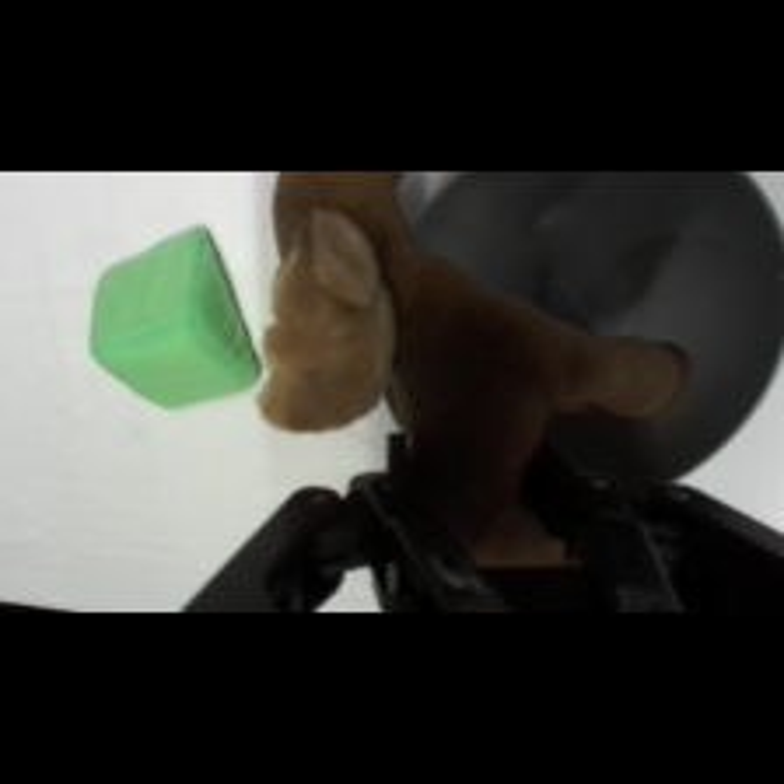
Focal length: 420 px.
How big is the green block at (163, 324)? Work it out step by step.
Physical size ≈ 9.3 cm
Edge pixels: (138, 255), (191, 400)
Apparent size = sqrt((191 - 138)^2 + (400 - 255)^2) = 154 px
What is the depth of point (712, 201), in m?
0.176
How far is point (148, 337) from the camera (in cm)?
23.2
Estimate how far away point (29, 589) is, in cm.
39.2
